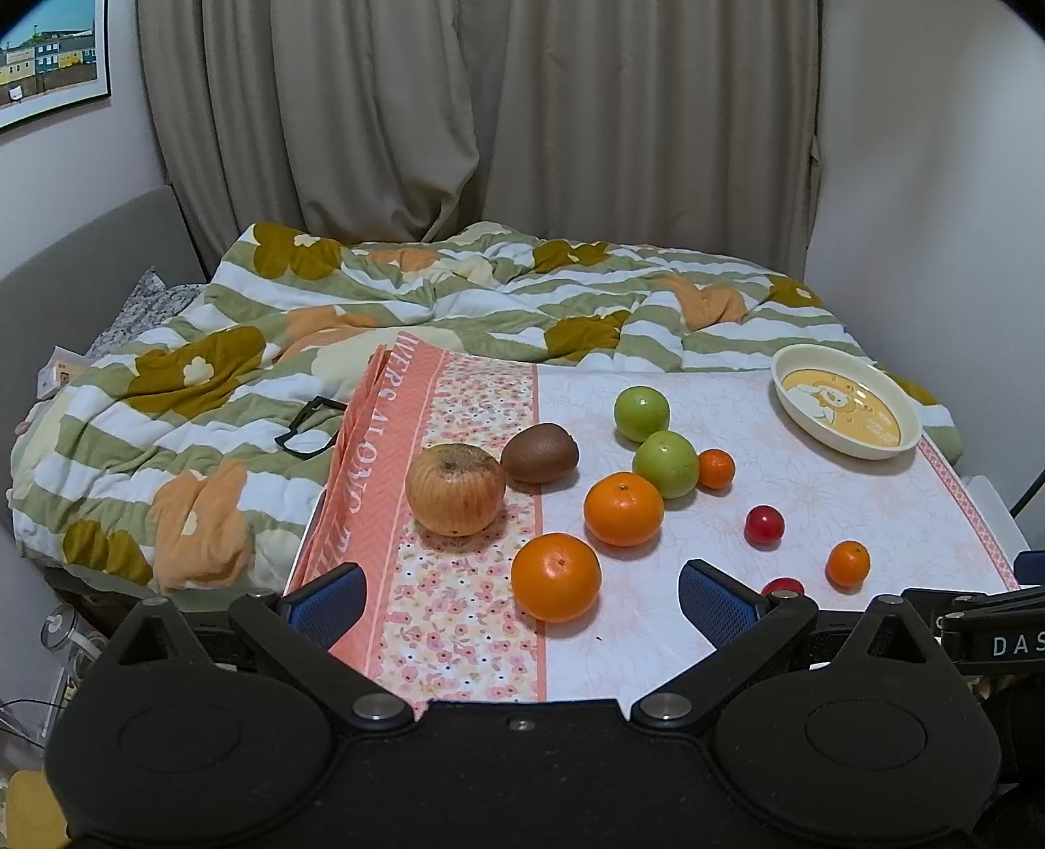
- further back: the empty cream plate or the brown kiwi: The empty cream plate
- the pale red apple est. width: 72 mm
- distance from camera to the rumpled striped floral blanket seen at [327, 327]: 949 mm
